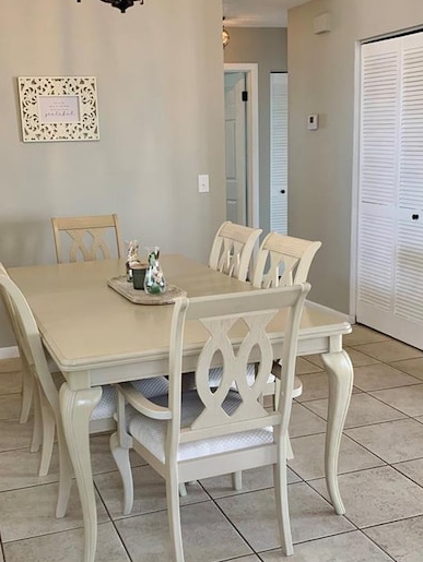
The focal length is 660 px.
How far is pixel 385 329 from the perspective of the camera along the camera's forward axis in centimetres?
477

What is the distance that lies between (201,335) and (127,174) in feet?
8.38

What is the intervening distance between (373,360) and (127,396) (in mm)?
2401

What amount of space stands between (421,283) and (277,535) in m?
2.44

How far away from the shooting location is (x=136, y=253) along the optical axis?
309 cm

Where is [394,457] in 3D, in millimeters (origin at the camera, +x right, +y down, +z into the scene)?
(807, 787, 2955)

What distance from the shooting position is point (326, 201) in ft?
17.1

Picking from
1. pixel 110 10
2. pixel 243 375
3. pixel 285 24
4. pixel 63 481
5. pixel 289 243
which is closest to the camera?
pixel 243 375

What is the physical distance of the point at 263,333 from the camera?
2.03 m

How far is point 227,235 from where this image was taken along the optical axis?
3.50m

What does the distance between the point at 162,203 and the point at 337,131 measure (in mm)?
1444

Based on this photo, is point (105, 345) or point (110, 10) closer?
point (105, 345)

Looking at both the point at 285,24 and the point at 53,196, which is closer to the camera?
the point at 53,196

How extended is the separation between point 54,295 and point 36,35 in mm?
2073

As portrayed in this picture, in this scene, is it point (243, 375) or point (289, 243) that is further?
point (289, 243)

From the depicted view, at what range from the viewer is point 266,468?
2847 mm

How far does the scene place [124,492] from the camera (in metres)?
2.51

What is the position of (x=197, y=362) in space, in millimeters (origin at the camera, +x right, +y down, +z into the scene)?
(-45, 255, 2047)

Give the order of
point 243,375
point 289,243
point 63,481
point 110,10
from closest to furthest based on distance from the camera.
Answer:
1. point 243,375
2. point 63,481
3. point 289,243
4. point 110,10

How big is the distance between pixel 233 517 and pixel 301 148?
364cm

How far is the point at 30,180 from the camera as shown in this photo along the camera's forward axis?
168 inches

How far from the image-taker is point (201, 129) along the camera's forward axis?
4.63 metres

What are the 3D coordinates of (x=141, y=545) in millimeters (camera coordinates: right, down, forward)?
(-248, 940, 2297)
